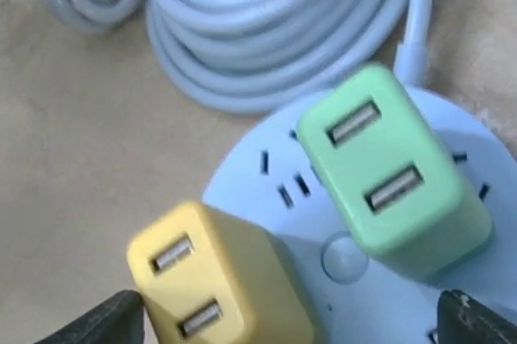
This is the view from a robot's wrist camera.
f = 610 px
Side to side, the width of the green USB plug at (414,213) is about 2.5 cm.
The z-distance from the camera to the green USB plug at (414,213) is 12.2 cm.
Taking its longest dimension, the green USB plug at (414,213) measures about 5.1 cm.
